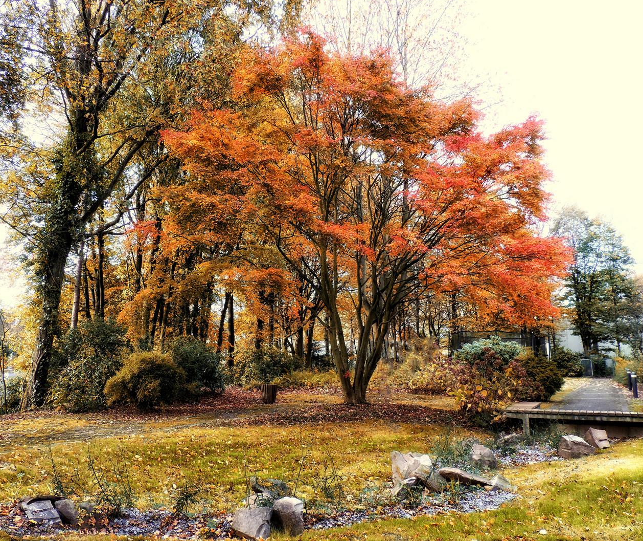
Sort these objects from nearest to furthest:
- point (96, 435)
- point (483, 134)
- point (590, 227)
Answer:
point (96, 435)
point (483, 134)
point (590, 227)

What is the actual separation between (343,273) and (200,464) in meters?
13.9

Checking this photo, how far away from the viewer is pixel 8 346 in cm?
1894

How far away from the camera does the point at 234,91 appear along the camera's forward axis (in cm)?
1087

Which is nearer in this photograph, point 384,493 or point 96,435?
point 384,493

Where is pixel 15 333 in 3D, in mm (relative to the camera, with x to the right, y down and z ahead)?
(-17561, 3605, 22774)

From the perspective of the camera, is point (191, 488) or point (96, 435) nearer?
point (191, 488)

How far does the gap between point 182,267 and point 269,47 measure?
10.1 m

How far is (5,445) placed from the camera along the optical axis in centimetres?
628

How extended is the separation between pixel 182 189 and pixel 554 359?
50.3 ft

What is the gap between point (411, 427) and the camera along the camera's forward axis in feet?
27.3

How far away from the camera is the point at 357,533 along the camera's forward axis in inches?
149

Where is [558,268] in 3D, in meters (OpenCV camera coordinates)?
(5.09, -0.05, 8.55)

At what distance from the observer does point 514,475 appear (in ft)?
18.5

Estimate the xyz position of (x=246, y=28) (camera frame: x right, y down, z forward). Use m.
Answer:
(-1.92, -6.17, 10.11)

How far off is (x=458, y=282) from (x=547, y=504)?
467 centimetres

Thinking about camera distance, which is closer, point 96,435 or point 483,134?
point 96,435

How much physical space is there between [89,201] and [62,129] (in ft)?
21.6

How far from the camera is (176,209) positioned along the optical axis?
12976 millimetres

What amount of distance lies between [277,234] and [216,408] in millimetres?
5157

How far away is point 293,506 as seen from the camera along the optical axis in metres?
3.99

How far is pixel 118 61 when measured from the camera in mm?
10369

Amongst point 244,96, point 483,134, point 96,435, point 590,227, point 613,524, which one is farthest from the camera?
point 590,227
